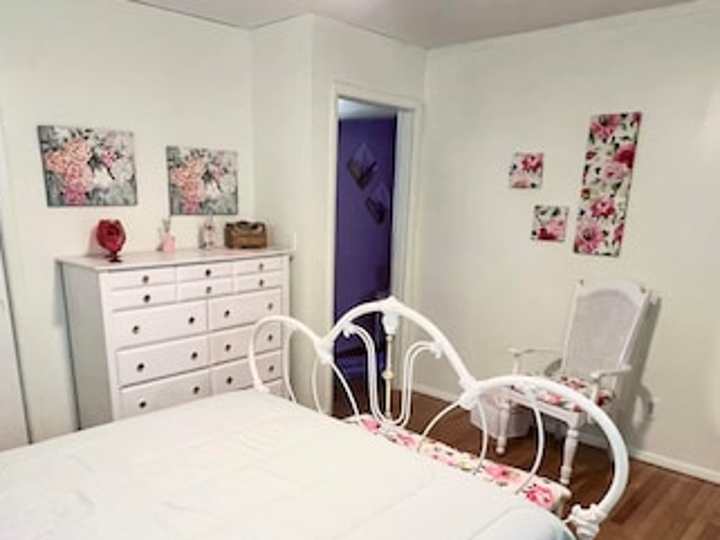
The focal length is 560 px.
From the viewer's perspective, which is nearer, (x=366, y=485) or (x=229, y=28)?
(x=366, y=485)

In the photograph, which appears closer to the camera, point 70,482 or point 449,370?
point 70,482

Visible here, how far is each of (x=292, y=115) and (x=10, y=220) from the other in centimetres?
159

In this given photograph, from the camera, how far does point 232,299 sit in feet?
10.1

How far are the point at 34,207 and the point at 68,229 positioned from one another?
0.18 metres

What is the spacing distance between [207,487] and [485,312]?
2.69m

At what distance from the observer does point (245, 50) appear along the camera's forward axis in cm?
356

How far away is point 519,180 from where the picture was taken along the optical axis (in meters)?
3.62

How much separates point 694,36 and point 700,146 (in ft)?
1.69

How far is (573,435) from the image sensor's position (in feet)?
8.45

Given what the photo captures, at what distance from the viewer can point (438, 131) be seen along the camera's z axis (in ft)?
13.1

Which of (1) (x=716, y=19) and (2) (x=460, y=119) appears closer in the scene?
(1) (x=716, y=19)

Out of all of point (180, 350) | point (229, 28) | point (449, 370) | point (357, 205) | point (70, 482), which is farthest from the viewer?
point (357, 205)

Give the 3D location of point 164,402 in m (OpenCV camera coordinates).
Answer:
(-1.03, 0.70, 2.83)

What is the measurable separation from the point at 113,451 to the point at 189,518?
49 centimetres

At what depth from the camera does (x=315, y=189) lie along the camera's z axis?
3.38 meters

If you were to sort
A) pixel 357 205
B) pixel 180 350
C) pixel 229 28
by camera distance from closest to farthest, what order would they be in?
pixel 180 350 → pixel 229 28 → pixel 357 205

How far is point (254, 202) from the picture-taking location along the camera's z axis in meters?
3.66

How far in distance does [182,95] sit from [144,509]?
2.51m

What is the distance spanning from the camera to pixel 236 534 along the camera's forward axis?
126 cm

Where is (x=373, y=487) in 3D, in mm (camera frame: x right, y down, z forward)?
(35, 610, 1492)

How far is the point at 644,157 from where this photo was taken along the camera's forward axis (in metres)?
3.19

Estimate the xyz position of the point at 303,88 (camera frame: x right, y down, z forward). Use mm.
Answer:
(-324, -967, 3294)
